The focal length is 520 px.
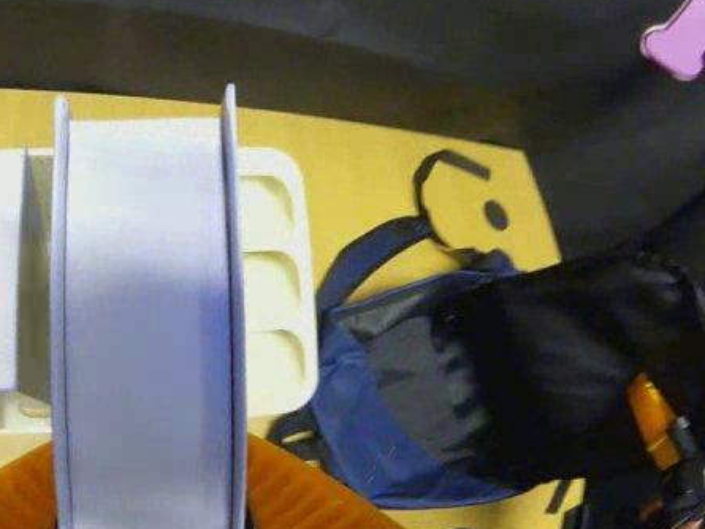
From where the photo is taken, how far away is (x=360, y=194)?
668 millimetres

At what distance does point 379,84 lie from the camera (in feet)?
2.054

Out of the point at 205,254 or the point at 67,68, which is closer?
the point at 205,254

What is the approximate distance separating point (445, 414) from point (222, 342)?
51.7 cm

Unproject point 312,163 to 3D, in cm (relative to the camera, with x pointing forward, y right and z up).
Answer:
(64.7, -4.8, 14.7)

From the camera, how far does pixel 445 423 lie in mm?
567

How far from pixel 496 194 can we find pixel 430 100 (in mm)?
221

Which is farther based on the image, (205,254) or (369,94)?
(369,94)

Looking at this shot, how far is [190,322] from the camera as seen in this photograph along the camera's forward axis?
0.106 metres

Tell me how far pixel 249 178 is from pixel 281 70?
263 millimetres

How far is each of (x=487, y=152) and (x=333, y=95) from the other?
33.8 centimetres

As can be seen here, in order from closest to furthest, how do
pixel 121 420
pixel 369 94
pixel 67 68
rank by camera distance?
pixel 121 420 < pixel 67 68 < pixel 369 94

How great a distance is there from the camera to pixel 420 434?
547 millimetres

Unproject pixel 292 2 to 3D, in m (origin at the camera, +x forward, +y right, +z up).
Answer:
(0.457, -0.039, 0.303)

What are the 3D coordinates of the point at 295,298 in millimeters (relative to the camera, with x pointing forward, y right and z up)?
(387, -43, -30)

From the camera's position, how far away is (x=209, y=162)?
115 millimetres

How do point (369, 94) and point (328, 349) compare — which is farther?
point (369, 94)

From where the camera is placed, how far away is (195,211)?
4.39 inches

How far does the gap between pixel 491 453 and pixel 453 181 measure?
44.1cm

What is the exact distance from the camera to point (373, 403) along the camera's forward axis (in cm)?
53.2

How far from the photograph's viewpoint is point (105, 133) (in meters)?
0.106

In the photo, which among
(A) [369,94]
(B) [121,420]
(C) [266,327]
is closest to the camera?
(B) [121,420]

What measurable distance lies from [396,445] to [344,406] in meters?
0.086
